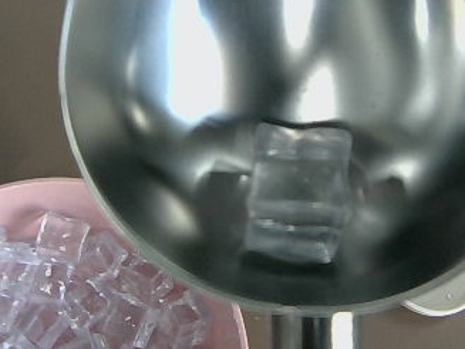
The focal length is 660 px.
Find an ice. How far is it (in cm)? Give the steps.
Position in the image: (300, 201)
Endpoints: (296, 261), (305, 128)
Span in pixels = sqrt((305 - 296)^2 + (261 - 128)^2) = 133 px
Physical span ≈ 2.9 cm
Distance from the camera = focal length * physical span / span in pixels = 660 * 2.9 / 133 = 14.4 cm
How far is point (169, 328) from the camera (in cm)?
35.2
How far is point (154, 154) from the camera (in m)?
0.138
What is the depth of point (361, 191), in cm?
14.2
